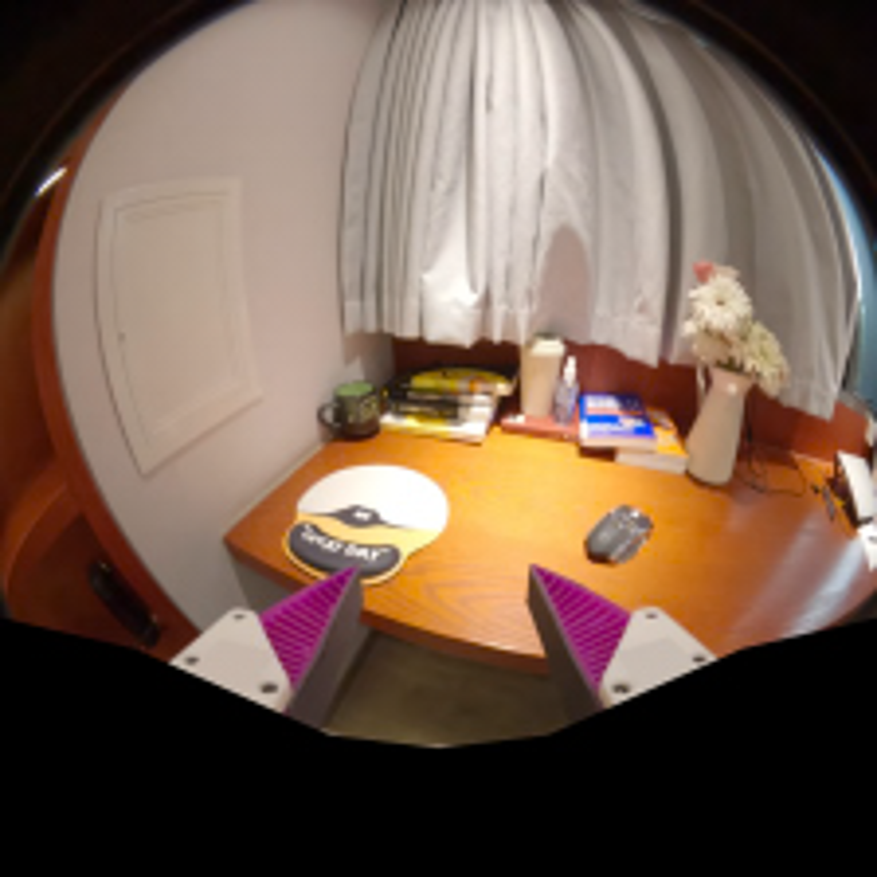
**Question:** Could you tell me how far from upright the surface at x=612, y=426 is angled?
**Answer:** 83 degrees

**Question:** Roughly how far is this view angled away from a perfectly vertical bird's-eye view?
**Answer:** 61 degrees

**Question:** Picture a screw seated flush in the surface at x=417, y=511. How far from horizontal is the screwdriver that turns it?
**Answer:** 89 degrees

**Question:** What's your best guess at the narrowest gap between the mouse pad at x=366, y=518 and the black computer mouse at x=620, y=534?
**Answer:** 0.193 m

